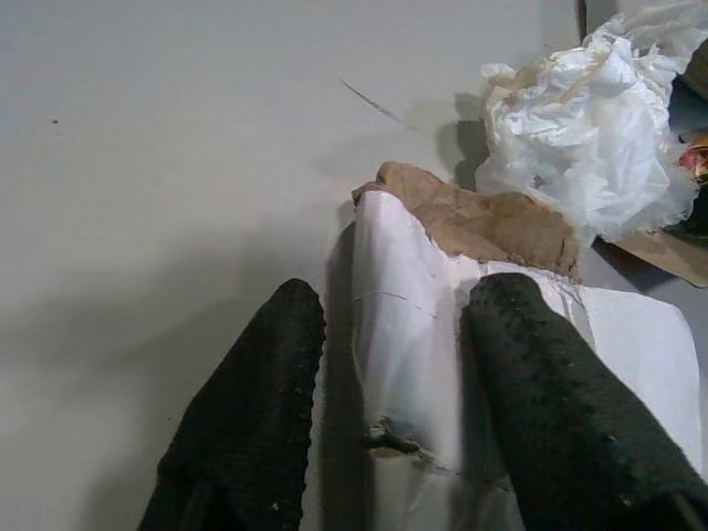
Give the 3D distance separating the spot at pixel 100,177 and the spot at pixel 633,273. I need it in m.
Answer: Straight line: 0.16 m.
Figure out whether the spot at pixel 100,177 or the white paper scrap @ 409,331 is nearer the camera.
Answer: It looks like the white paper scrap @ 409,331 is nearer.
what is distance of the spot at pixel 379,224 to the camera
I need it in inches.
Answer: The spot at pixel 379,224 sits about 4 in away.
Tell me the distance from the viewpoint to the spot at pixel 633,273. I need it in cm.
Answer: Roughly 14 cm from the viewpoint.
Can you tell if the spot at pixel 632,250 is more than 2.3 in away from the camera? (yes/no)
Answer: yes
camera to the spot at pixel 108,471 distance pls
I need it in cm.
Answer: It's 8 cm away.
